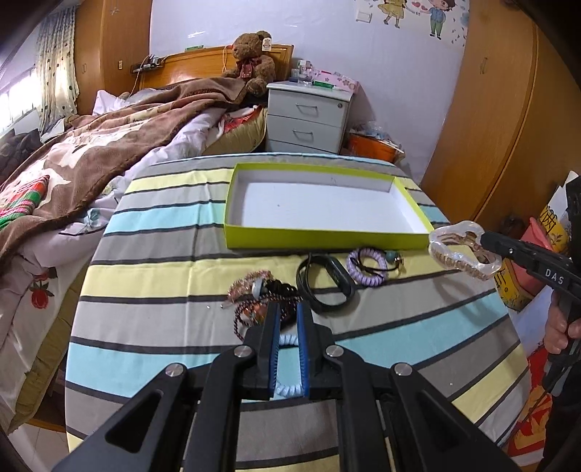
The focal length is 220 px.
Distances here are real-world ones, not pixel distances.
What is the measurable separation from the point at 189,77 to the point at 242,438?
6.574 feet

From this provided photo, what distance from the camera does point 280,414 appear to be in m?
0.139

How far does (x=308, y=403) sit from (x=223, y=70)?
70.30 inches

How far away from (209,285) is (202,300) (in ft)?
0.058

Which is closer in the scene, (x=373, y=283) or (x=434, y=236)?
(x=434, y=236)

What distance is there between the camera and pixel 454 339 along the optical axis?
0.190 meters

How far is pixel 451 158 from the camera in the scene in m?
0.865

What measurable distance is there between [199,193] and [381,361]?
0.321 metres

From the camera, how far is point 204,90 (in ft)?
2.803

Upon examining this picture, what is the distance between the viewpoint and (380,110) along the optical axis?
1131 millimetres

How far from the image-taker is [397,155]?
3.683 ft

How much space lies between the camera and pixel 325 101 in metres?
0.846

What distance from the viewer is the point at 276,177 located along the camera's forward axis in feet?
1.121

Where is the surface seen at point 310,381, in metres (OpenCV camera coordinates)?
(0.008, 0.044, 0.066)

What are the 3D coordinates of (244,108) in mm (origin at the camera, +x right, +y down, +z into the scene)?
(-222, -730, 969)

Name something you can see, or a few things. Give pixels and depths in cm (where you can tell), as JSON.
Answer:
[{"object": "grey nightstand", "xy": [309, 120], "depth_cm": 93.5}, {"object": "bangle", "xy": [441, 256]}, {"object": "striped cloth", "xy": [163, 276], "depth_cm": 21.1}, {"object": "brown blanket", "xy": [91, 156]}, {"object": "black band", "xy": [341, 278]}, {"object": "light-blue coil hair tie", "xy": [289, 389]}]

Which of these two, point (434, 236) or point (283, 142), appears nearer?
point (434, 236)

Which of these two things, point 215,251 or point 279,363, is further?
point 215,251
